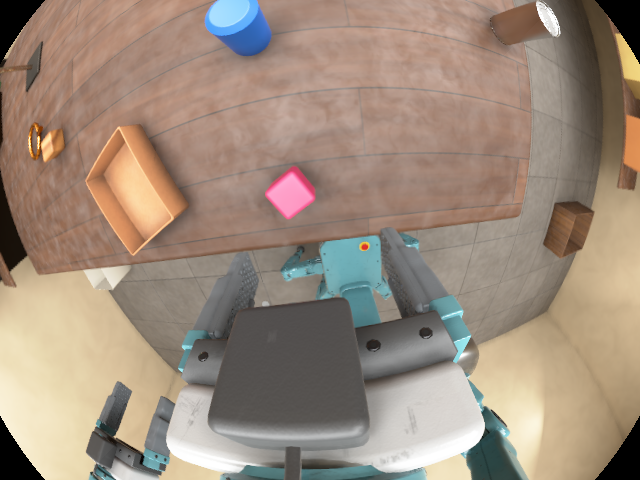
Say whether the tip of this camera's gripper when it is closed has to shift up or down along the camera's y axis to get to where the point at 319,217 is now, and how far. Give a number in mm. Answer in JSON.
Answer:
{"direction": "up", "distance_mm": 47}

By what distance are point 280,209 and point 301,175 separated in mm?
54

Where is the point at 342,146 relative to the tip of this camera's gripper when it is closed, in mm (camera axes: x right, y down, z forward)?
(35, -144, 133)

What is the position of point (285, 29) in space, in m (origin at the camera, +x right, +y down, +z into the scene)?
(-0.047, -0.289, 0.201)

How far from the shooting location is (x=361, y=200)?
331 millimetres

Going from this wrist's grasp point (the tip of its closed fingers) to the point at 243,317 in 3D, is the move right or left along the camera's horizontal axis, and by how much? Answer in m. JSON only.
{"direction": "left", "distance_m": 0.017}

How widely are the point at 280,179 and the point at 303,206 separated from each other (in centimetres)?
4.6

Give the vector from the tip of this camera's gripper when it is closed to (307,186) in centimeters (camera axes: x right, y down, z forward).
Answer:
(-1.3, -8.1, 11.9)

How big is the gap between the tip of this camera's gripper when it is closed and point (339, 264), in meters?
0.87

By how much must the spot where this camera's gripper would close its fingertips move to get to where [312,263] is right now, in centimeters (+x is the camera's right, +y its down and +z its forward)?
(-3.3, 10.1, 89.4)

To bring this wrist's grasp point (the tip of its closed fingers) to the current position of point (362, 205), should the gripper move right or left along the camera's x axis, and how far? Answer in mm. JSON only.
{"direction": "right", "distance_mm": 69}

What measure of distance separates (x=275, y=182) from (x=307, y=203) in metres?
0.05

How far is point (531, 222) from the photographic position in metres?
1.24

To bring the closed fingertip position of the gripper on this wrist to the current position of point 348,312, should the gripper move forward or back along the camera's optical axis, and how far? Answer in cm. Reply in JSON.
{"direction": "back", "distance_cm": 10.7}

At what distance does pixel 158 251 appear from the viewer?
1.192ft

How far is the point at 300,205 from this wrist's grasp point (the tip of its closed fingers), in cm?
13.6

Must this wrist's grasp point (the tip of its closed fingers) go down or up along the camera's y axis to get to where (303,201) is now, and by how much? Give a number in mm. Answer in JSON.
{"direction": "up", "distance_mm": 61}

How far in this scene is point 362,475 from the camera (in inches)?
1.10

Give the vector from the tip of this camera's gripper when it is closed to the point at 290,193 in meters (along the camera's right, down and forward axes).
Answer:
(-0.034, -0.071, 0.114)

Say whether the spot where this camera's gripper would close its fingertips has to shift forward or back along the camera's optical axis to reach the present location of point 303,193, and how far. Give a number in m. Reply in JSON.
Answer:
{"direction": "forward", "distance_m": 0.114}
